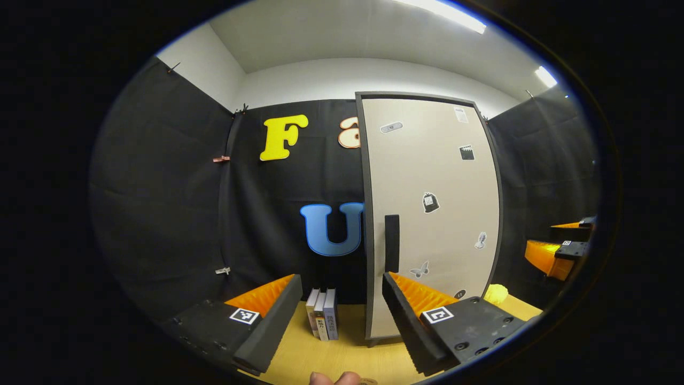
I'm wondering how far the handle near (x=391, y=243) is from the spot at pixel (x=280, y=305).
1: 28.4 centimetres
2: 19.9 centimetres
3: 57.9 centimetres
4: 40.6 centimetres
1: 28.4 centimetres
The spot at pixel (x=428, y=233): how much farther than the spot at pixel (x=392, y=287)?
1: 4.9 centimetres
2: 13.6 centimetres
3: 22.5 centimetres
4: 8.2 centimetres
3: 22.5 centimetres
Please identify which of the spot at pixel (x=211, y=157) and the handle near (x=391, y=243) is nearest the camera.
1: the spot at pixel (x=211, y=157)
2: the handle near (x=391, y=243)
2: the handle near (x=391, y=243)
